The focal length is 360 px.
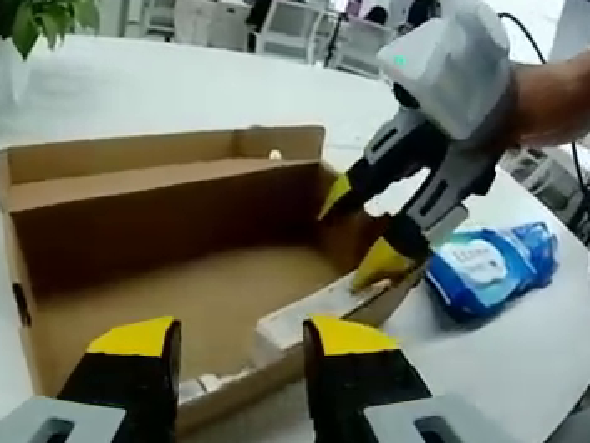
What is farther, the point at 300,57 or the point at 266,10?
the point at 300,57

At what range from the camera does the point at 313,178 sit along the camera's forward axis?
0.357 meters

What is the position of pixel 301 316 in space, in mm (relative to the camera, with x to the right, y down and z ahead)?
(5, 63, 227)

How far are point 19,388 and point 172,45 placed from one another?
3.329 ft

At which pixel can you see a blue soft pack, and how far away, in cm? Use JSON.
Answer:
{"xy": [492, 266], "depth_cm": 39.0}

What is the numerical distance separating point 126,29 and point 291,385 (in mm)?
3352

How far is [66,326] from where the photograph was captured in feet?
0.713

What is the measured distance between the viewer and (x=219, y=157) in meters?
0.451

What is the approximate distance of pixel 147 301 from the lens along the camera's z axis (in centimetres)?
26.4

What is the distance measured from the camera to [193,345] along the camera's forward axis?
249 millimetres

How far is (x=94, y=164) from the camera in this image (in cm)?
33.9

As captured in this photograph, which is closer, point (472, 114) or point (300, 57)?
point (472, 114)

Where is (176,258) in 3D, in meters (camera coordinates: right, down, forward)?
(-0.105, 0.035, 0.305)

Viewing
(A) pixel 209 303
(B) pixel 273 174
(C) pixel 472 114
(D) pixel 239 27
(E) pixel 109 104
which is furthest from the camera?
(D) pixel 239 27

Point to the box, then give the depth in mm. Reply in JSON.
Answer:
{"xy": [136, 228], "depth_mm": 254}

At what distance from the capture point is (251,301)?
0.300 metres

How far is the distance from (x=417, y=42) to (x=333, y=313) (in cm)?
17.9

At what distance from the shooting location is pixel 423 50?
0.172m

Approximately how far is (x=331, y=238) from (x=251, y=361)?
6.19 inches
